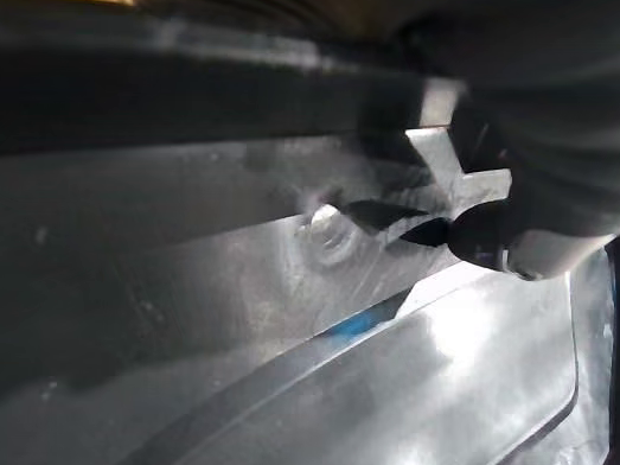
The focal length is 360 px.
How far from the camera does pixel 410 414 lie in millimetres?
124

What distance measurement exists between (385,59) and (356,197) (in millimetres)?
40

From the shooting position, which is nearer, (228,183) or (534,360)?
(228,183)

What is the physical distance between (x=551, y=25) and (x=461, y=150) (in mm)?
46

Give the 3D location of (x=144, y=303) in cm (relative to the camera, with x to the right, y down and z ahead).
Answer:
(-3.6, 1.6, 8.0)

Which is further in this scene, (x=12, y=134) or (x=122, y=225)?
(x=122, y=225)

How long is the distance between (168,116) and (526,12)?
0.197 feet

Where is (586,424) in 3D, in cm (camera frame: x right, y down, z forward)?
(14.4, 10.0, 17.1)

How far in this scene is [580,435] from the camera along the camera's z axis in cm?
16.6

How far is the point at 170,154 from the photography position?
0.085 metres

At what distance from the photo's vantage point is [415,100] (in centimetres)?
7.3

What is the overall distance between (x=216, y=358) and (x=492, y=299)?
10.6 centimetres

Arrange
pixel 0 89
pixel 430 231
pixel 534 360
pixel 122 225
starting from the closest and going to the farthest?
1. pixel 0 89
2. pixel 122 225
3. pixel 430 231
4. pixel 534 360

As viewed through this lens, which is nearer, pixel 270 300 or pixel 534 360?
pixel 270 300

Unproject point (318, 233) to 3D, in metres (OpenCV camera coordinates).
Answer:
(0.002, 0.000, 0.095)

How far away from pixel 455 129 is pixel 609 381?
0.195m

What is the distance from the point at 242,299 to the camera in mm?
91

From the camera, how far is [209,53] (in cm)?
4.8

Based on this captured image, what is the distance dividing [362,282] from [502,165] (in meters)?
0.054

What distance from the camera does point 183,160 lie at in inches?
3.40

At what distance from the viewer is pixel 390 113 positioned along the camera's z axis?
75mm

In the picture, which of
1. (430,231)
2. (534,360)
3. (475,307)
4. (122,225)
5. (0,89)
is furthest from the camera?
(534,360)

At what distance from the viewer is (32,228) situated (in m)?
0.071
